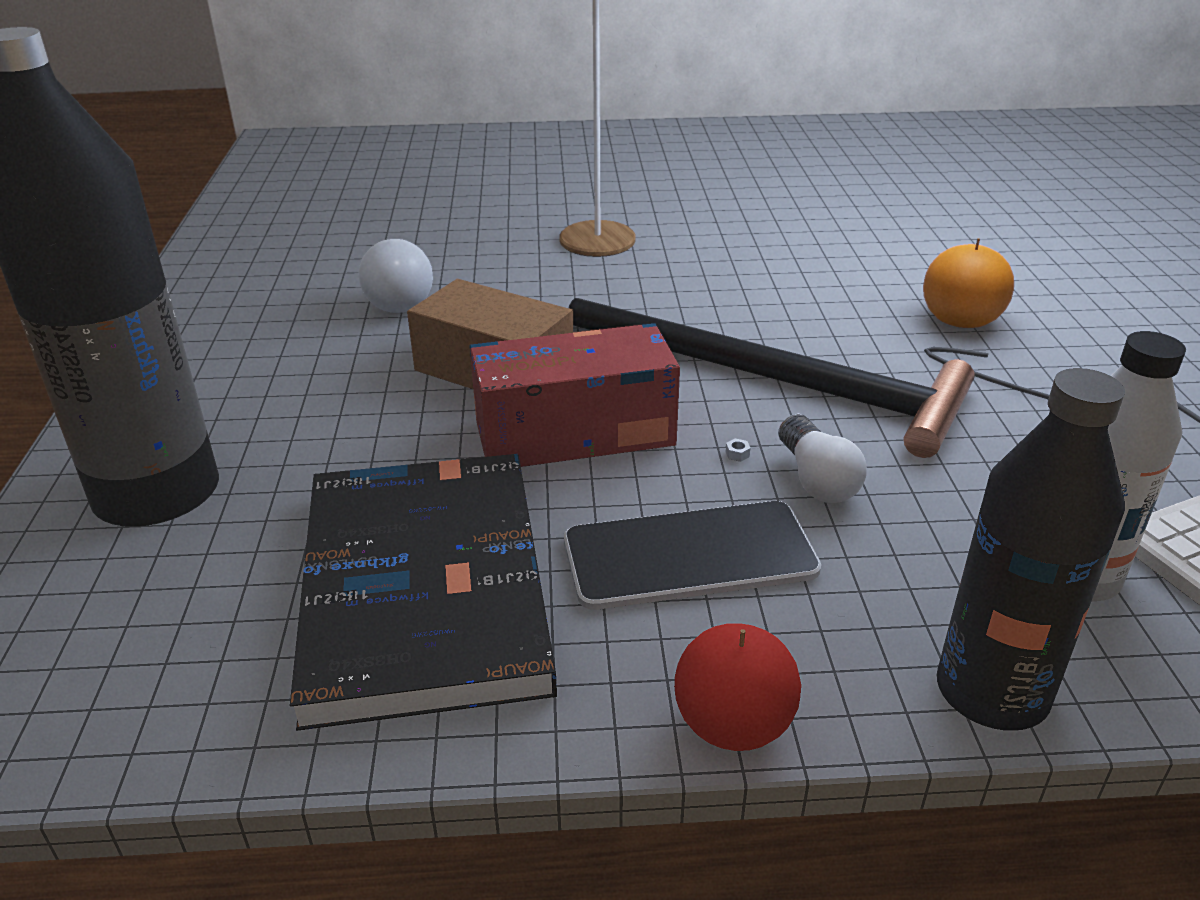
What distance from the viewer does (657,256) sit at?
3.455 ft

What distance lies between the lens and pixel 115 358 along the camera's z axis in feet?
2.08

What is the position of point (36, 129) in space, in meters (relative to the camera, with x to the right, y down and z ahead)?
(-0.310, -0.176, 0.568)

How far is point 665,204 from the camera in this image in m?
1.17

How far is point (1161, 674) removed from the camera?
1.944 feet

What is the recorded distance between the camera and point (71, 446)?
0.68 meters

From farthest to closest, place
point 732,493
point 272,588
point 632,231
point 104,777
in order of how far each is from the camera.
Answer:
point 632,231 > point 732,493 > point 272,588 > point 104,777

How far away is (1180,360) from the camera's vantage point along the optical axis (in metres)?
0.56

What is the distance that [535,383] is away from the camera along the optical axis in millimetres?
721

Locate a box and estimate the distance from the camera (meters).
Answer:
(576,394), 0.733 meters

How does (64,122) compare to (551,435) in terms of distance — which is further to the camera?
(551,435)

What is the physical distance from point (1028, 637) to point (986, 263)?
1.502 feet

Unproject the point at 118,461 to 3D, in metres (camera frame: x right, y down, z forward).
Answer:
(-0.315, 0.008, 0.674)

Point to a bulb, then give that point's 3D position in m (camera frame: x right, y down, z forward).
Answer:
(823,460), at (0.151, 0.007, 0.696)

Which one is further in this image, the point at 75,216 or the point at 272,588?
the point at 272,588

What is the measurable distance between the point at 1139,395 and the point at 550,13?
992 mm

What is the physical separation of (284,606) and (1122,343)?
729 millimetres

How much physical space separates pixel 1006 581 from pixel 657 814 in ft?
0.70

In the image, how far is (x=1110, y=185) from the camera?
47.41 inches
